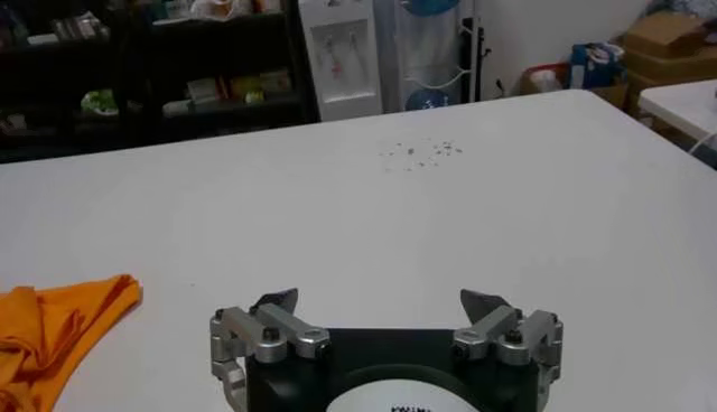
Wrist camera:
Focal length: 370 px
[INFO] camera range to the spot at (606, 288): 315 millimetres
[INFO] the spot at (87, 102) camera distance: 1730 millimetres
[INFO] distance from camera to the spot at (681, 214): 373 millimetres
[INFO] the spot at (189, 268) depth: 405 millimetres
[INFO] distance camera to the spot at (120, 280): 375 millimetres
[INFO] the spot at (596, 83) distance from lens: 1821 millimetres
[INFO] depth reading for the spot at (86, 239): 475 millimetres
